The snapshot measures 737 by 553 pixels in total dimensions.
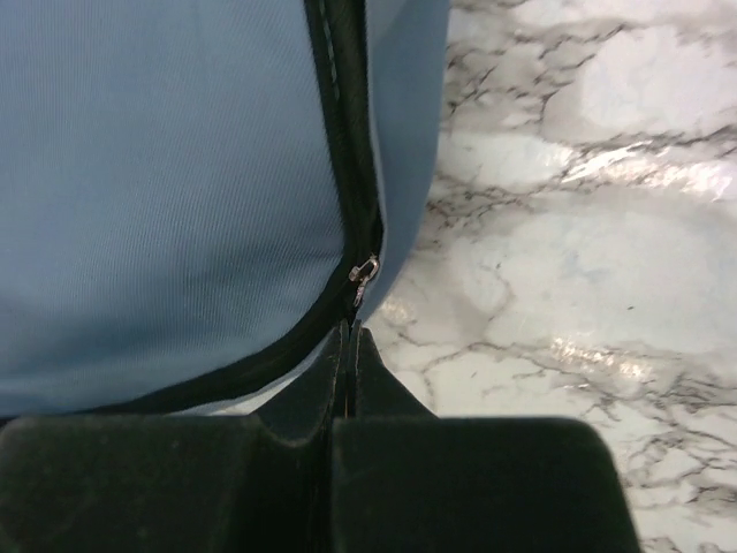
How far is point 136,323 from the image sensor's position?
7.14 inches

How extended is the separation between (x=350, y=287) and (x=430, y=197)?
79mm

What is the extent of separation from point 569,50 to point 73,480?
0.754ft

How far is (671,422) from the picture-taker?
0.715 ft

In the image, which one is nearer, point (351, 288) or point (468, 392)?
point (351, 288)

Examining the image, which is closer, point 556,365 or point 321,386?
point 321,386

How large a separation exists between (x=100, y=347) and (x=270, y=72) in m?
0.13

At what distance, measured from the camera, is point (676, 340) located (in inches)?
8.28

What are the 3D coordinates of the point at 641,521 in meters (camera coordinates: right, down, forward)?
(0.140, 0.126, 0.232)

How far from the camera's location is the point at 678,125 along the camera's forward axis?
7.59 inches

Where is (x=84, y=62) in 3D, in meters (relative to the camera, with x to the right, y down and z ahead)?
(-0.100, -0.075, 0.156)

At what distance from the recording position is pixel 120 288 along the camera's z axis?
17.4 cm

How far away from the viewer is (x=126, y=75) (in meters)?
0.15

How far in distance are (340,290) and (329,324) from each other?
0.01 m

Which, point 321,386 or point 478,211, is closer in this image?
point 321,386

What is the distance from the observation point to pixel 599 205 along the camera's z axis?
208mm

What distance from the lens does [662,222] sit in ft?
0.66
